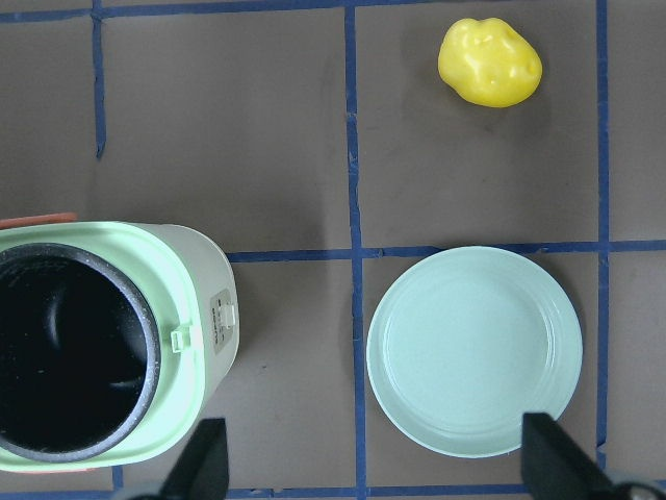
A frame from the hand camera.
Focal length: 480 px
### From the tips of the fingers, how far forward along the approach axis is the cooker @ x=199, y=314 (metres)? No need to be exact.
0.16 metres.

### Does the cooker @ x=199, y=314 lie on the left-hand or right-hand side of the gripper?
Left.

